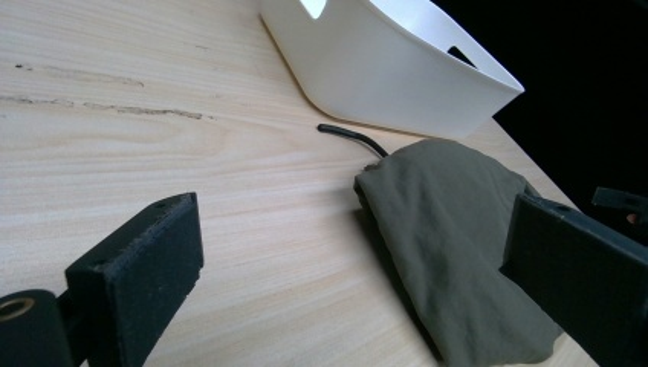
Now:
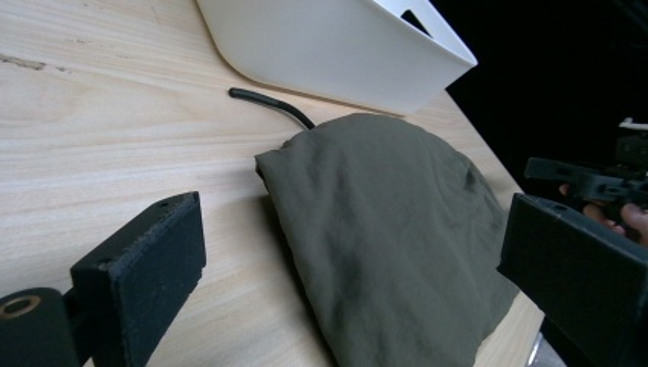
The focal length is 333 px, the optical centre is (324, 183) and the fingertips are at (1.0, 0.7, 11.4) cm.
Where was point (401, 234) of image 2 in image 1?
[476, 237]
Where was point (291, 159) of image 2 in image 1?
[383, 178]
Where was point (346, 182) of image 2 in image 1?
[427, 195]
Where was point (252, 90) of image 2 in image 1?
[335, 125]
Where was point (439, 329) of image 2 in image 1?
[518, 318]
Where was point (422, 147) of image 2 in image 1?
[483, 167]
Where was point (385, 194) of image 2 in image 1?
[460, 205]
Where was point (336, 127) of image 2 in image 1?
[413, 151]
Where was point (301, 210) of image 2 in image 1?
[396, 217]
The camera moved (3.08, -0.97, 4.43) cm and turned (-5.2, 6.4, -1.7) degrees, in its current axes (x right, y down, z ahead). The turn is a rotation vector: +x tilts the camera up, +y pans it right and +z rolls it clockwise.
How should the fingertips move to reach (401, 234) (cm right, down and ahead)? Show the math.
Match in image 1: (476, 237)
Lens distortion: small
With the camera's turn undone = (476, 237) rotated by (5.2, -6.4, 1.7) degrees = (431, 208)
Disparity in x = 431 - 401 = 30 px
Pixels from centre = 431 - 324 = 107 px
Depth = (focal length × move right - pixels from centre × move ahead) / disparity = (333 × 3.08 - 107 × 4.43) / 30 = (1025.64 - 474.01) / 30 = 551.63 / 30 = 18.4 cm
Right of the camera = (x - centre x) × depth / focal length = (401 - 324) × 18.4 / 333 = 4.3 cm
Down from the camera = (y - centre y) × depth / focal length = (234 - 183) × 18.4 / 333 = 2.8 cm
From the fingertips = (right, down, depth) - fingertips = (4.3, 2.8, 18.4) - (1.0, 0.7, 11.4) = (3.3, 2.1, 7.0) cm
If I closed now, would that point be between the fingertips? no
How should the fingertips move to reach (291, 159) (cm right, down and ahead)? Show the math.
Match in image 1: (383, 178)
Lens distortion: small
With the camera's turn undone = (383, 178) rotated by (5.2, -6.4, 1.7) degrees = (346, 149)
Disparity in x = 346 - 291 = 55 px
Pixels from centre = 346 - 324 = 22 px
Depth = (focal length × move right - pixels from centre × move ahead) / disparity = (333 × 3.08 - 22 × 4.43) / 55 = (1025.64 - 97.46) / 55 = 928.18 / 55 = 16.9 cm
Right of the camera = (x - centre x) × depth / focal length = (291 - 324) × 16.9 / 333 = -1.7 cm
Down from the camera = (y - centre y) × depth / focal length = (159 - 183) × 16.9 / 333 = -1.2 cm
From the fingertips = (right, down, depth) - fingertips = (-1.7, -1.2, 16.9) - (1.0, 0.7, 11.4) = (-2.7, -1.9, 5.5) cm
If I closed now, would that point be between the fingertips? no
